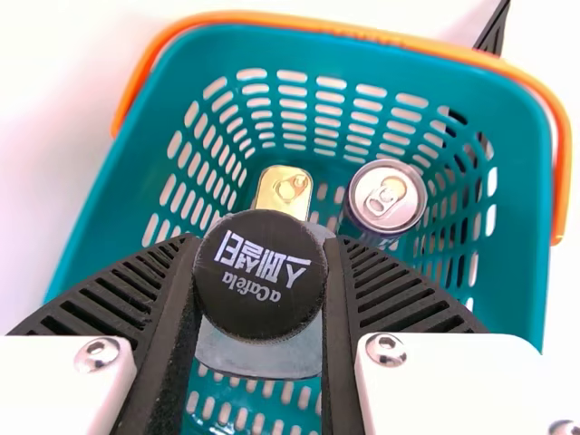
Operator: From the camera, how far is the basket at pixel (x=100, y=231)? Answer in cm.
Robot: That's 21 cm.
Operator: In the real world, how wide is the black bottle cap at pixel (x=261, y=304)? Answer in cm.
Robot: 4 cm wide.
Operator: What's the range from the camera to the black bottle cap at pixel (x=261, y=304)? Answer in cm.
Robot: 10 cm from the camera.
